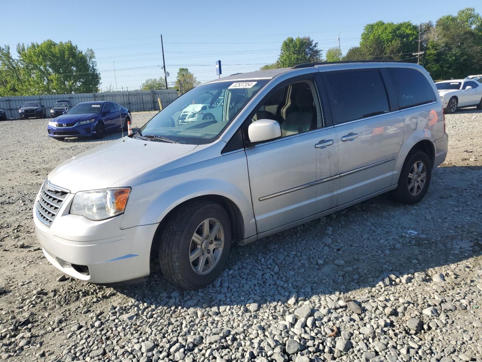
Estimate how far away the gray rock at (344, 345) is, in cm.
267.8
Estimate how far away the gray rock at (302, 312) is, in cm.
306.4
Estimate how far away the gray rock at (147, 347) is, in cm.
274.8
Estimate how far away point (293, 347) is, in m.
2.68
